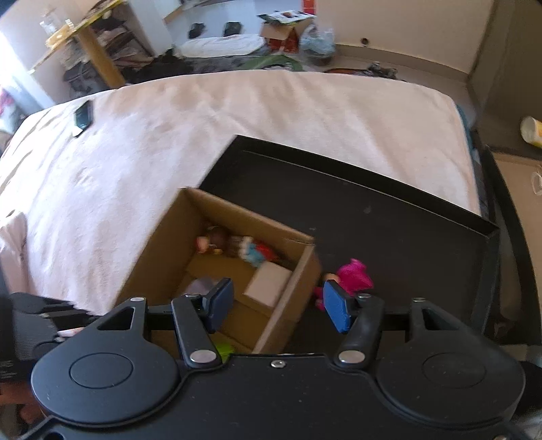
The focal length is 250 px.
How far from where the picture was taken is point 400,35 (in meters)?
0.92

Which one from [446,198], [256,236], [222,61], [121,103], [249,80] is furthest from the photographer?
[222,61]

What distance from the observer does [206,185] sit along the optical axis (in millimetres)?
350

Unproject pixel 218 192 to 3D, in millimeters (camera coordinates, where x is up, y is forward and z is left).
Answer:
(49, 363, 88)

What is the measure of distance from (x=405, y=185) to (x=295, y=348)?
24.0 centimetres

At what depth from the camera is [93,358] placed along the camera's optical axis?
46 millimetres

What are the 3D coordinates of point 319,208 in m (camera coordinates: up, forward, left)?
(0.023, 0.328, -0.054)

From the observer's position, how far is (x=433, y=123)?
0.35 m

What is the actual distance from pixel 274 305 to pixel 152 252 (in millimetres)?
143

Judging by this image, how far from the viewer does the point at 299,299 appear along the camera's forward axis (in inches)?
8.92

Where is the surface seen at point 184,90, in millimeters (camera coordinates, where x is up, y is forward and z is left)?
(309, 486, 214)

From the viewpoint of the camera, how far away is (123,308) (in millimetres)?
76

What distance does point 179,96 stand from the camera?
1.578 ft

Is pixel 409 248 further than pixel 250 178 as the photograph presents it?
No

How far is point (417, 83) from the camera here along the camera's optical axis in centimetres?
101.5

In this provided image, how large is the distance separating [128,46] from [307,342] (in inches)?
74.54

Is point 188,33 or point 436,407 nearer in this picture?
point 436,407

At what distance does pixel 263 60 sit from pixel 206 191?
3.982 ft

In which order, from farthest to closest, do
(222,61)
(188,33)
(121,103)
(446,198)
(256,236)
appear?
(188,33), (222,61), (121,103), (446,198), (256,236)

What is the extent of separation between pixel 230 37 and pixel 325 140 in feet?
5.04

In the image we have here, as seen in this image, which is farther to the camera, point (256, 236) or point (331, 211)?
point (331, 211)

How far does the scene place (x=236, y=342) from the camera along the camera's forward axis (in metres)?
0.27

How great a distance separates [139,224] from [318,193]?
281mm
